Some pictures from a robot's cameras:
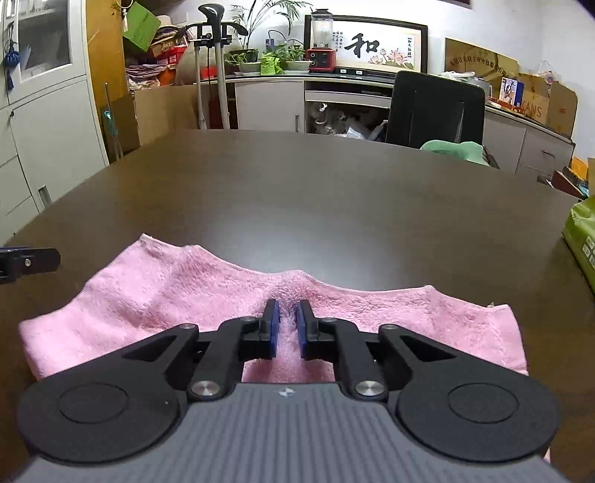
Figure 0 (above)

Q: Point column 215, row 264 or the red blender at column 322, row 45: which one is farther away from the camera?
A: The red blender at column 322, row 45
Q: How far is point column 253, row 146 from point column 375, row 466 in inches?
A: 18.8 inches
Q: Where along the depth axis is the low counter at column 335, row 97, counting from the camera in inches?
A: 51.4 inches
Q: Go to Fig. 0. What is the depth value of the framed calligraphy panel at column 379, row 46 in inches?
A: 57.3 inches
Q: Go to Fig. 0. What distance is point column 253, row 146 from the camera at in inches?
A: 18.1 inches
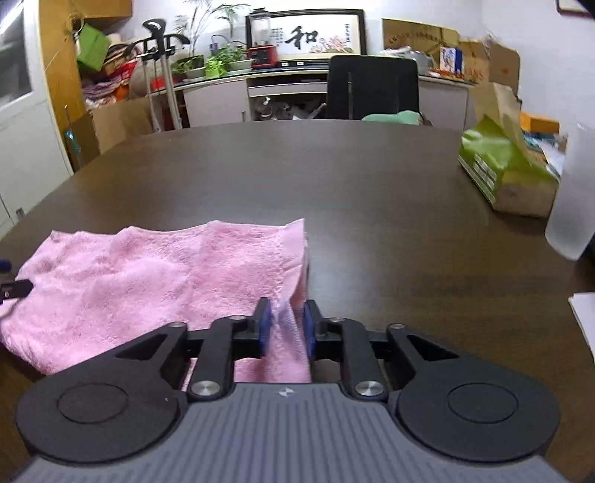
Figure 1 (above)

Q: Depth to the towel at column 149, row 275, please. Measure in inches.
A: 7.7 inches
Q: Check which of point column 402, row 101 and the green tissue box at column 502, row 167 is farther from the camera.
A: Point column 402, row 101
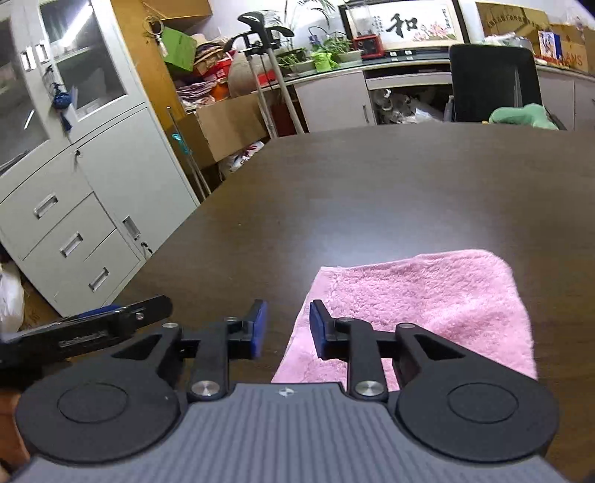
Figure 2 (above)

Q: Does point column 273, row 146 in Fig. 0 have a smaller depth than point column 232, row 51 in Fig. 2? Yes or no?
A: Yes
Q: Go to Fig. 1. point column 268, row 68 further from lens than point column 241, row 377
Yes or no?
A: Yes
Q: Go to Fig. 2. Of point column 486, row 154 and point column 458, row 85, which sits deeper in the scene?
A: Point column 458, row 85
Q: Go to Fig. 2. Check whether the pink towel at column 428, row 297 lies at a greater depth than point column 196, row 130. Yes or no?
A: No
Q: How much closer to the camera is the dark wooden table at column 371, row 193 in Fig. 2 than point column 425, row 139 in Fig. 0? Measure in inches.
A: 29.2 inches
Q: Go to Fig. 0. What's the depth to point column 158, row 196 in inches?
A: 12.9 inches
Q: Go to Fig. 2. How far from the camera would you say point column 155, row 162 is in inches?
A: 42.1 inches
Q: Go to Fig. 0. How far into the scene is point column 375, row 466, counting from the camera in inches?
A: 1.4 inches
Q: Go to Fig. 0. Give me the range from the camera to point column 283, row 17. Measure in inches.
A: 57.4 inches
